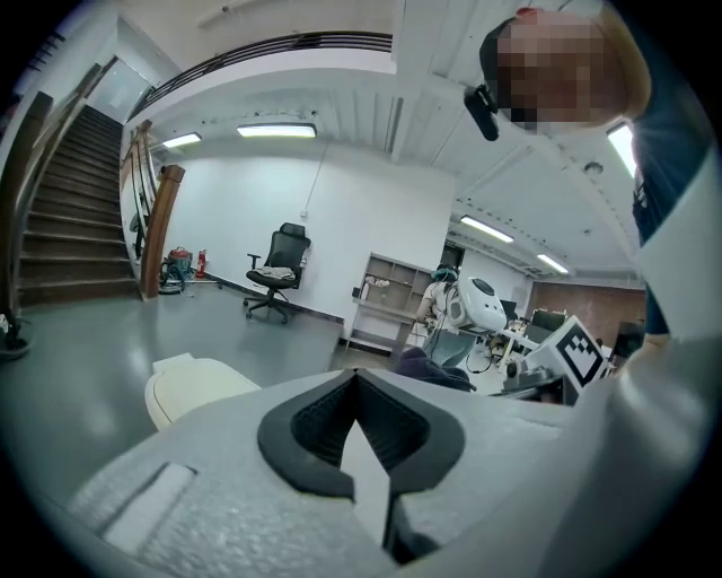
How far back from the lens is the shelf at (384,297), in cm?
217.2 centimeters from the camera.
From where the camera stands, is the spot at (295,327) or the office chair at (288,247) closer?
the spot at (295,327)
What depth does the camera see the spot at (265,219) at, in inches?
I'd say 88.8 inches.
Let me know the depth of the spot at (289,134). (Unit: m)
The camera is 1.680 meters from the spot at (289,134).
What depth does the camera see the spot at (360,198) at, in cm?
Somewhere near 216.5 centimeters.
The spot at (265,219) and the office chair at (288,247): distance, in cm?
My estimate is 67.1 centimeters.
